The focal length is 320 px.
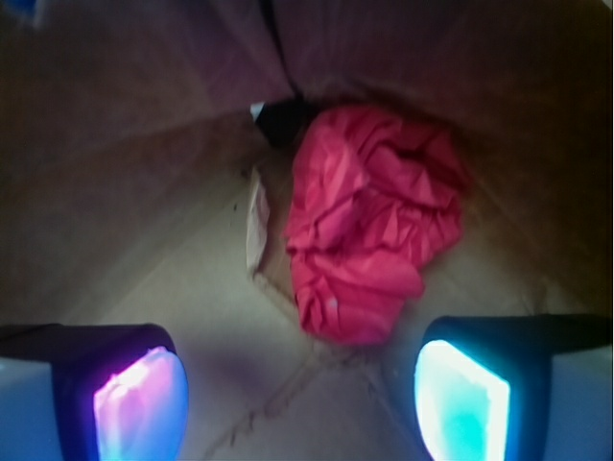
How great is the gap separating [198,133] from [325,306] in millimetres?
73

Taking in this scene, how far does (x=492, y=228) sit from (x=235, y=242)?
0.090 meters

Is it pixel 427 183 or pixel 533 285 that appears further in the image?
pixel 533 285

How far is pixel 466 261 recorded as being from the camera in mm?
112

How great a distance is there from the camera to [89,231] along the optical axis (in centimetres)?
10.7

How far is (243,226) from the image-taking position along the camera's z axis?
0.384 ft

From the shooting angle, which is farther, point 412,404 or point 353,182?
point 412,404

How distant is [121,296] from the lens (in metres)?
0.111

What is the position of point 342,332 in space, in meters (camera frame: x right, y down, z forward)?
(0.013, 0.026, 0.084)

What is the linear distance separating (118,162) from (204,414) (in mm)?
87

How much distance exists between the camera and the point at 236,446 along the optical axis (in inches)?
3.81

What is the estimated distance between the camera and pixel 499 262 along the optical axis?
0.354ft

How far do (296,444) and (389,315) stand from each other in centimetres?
5.2

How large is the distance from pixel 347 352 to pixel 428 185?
6.0 centimetres

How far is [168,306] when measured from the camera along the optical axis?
11.0 centimetres

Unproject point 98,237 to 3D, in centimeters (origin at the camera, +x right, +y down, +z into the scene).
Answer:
(-6.8, 0.1, 10.9)

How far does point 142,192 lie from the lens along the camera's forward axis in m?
0.112

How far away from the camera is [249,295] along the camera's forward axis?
11.1 cm

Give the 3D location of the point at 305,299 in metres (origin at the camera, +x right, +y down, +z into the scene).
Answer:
(0.004, 0.018, 0.088)

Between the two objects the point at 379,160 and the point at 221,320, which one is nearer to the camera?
the point at 379,160
